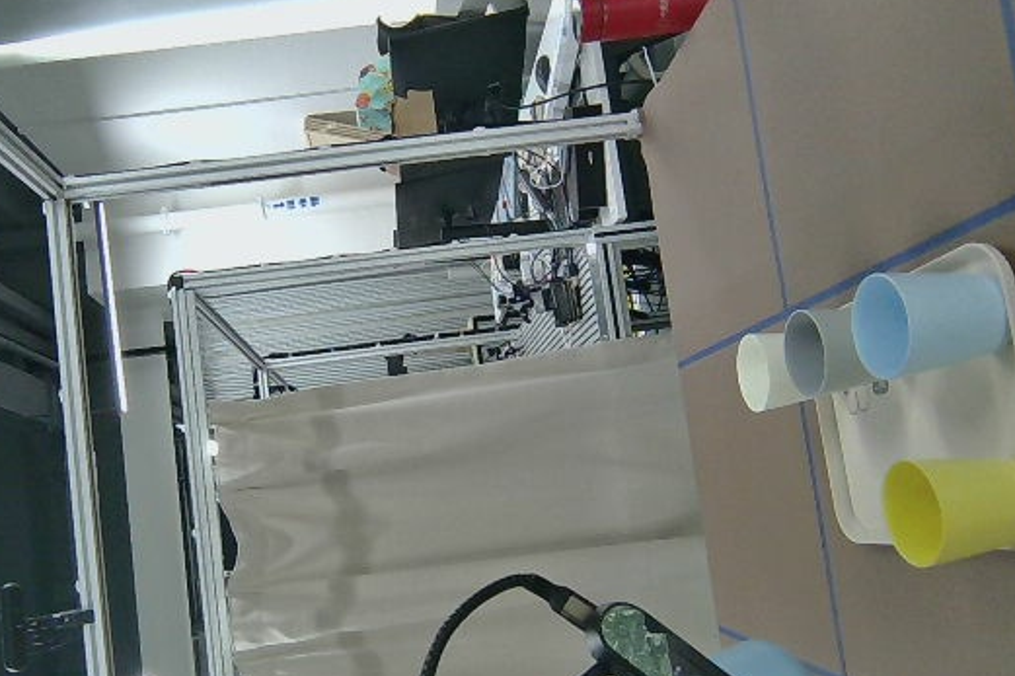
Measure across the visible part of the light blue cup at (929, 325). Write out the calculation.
Actual size ≈ 6.6 cm
Edge pixels: (927, 273), (931, 368)
Apparent size = √((931 − 927)² + (368 − 273)²) = 95 px
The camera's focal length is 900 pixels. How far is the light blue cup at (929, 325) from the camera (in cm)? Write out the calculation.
Depth = focal length × actual size / apparent size = 900 × 6.6 / 95 = 62.5 cm
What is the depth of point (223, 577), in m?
1.923
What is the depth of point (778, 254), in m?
0.987
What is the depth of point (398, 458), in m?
1.962
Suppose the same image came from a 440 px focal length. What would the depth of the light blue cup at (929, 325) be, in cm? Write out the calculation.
Depth = focal length × actual size / apparent size = 440 × 6.6 / 95 = 30.6 cm
